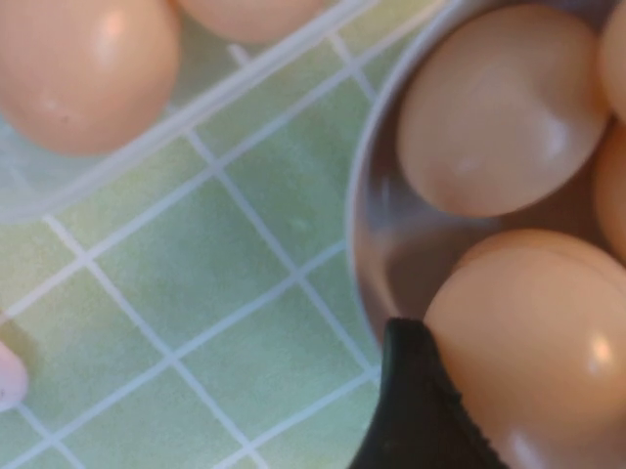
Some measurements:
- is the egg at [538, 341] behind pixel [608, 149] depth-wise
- no
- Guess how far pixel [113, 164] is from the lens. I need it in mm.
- about 169 mm
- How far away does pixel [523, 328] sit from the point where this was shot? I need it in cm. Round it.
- about 11 cm
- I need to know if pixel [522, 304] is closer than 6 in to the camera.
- yes
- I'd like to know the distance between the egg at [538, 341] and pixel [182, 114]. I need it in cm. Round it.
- about 11 cm
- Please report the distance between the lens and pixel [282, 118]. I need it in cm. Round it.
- about 17 cm
